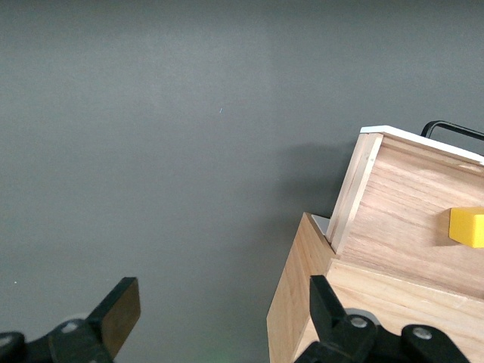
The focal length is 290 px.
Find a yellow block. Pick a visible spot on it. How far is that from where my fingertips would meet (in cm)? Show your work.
Where the fingertips would meet: pixel (225, 295), depth ~ 16.4 cm
Yellow block: pixel (466, 230), depth ~ 41.9 cm
Forward = object depth - fingertip depth = 41.9 - 16.4 = 25.5 cm
Right of the fingertips ~ 33.0 cm
Down from the fingertips ~ 0.3 cm
Straight-line distance = sqrt(forward**2 + right**2 + down**2) = sqrt(25.5**2 + 33.0**2 + 0.3**2) = 41.7 cm
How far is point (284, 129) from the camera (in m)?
0.550
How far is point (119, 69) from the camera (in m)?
0.530
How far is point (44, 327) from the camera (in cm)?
66.7
